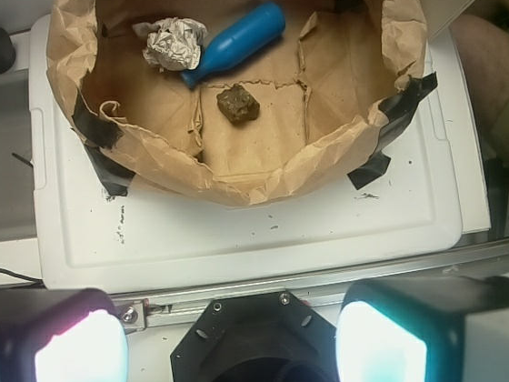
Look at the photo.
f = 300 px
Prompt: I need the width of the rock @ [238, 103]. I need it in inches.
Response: 1.6

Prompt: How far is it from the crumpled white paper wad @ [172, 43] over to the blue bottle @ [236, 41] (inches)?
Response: 2.4

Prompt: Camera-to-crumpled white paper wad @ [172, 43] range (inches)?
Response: 9.9

